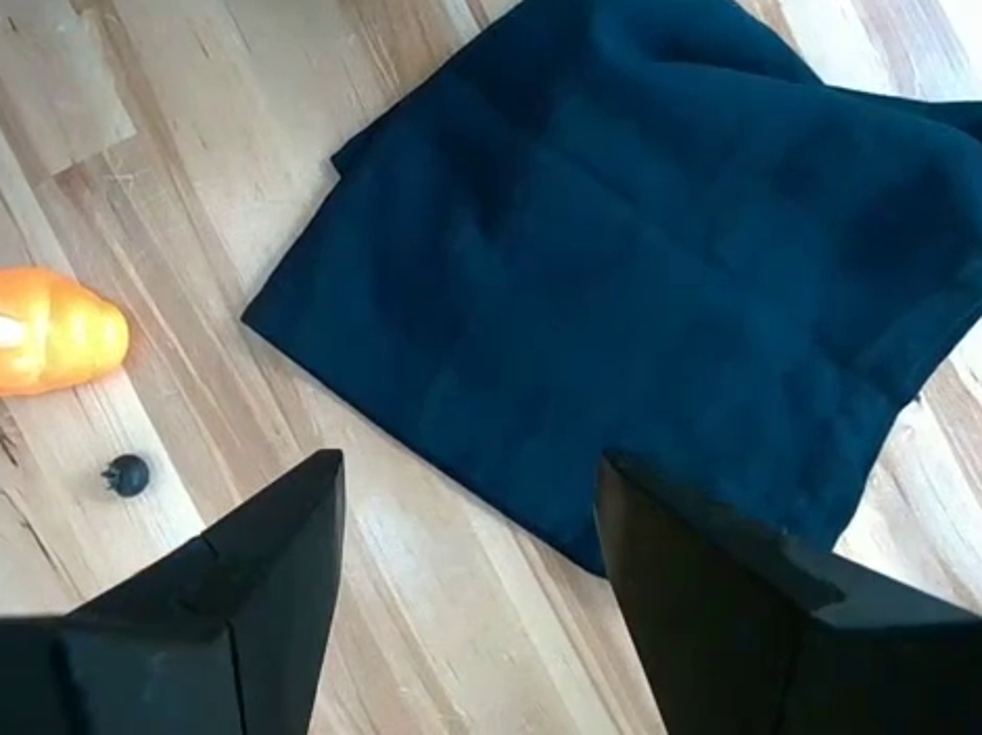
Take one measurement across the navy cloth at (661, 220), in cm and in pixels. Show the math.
True span ≈ 21.5 cm
Endpoints: (444, 66), (911, 397)
Span in pixels = √((911 - 444)² + (397 - 66)²) = 572 px
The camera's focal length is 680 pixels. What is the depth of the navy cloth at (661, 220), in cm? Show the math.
Depth = focal length × true span / span in pixels = 680 × 21.5 / 572 = 25.6 cm
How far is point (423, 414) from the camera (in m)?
0.25
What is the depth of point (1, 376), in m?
0.22
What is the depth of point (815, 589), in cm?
6.2
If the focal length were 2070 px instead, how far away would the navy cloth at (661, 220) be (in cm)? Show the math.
Depth = focal length × true span / span in pixels = 2070 × 21.5 / 572 = 77.8 cm
